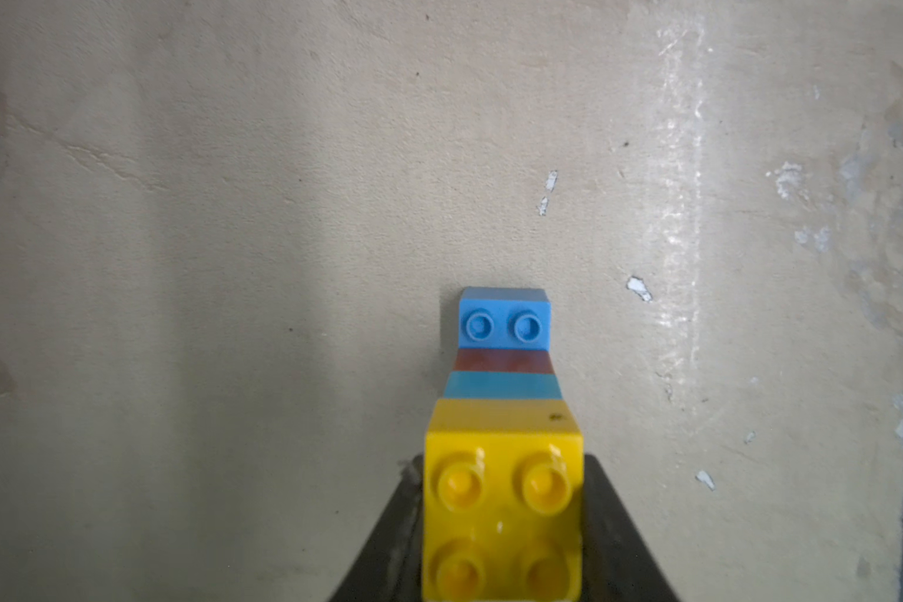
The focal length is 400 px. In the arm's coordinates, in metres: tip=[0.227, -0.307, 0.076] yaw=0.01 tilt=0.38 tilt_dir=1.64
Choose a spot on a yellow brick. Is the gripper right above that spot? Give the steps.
Yellow brick: at (503, 526)
Where the gripper would land: (509, 474)
Error right in the picture ~ 0.000 m
Error up in the picture ~ 0.004 m
Picture right, in the arm's axes = (cos(yaw), sin(yaw)) = (cos(0.01), sin(0.01)) = (1.000, 0.010)
Picture up, in the arm's axes = (-sin(yaw), cos(yaw)) = (-0.010, 1.000)
Move = error right * picture right + error up * picture up = 0.000 * (1.000, 0.010) + 0.004 * (-0.010, 1.000) = (0.000, 0.004) m
Target = tip + move = (0.227, -0.307) + (0.000, 0.004) = (0.227, -0.303) m
Distance to move = sqrt(0.000**2 + 0.004**2) = 0.004 m
Lined up (within 0.02 m)? 0.004 < 0.02, so yes
